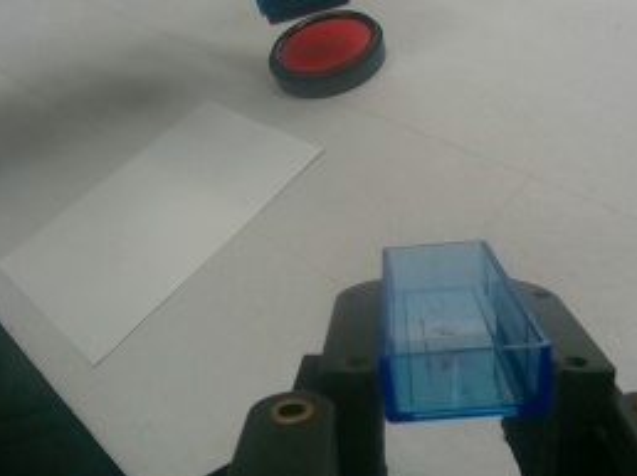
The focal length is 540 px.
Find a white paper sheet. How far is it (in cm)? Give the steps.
Location: (102, 265)
Opposite edges: (48, 314), (253, 121)
Size in the image = sqrt((253 - 48)^2 + (314 - 121)^2) = 282 px
Actual size ≈ 14.5 cm
Distance from the camera = focal length * actual size / size in the image = 540 * 14.5 / 282 = 27.8 cm
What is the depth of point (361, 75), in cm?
29.9
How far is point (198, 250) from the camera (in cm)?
25.5
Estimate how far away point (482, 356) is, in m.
0.077
